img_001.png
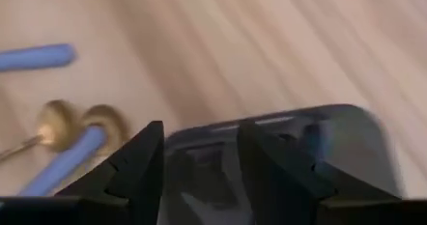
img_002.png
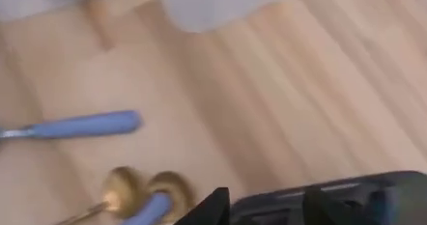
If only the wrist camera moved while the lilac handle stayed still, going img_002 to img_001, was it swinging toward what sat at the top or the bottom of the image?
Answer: the bottom
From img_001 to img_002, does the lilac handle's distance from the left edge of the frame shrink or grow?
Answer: grow
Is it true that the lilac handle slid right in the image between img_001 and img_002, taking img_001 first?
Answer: yes
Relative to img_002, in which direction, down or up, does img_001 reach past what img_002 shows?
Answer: down
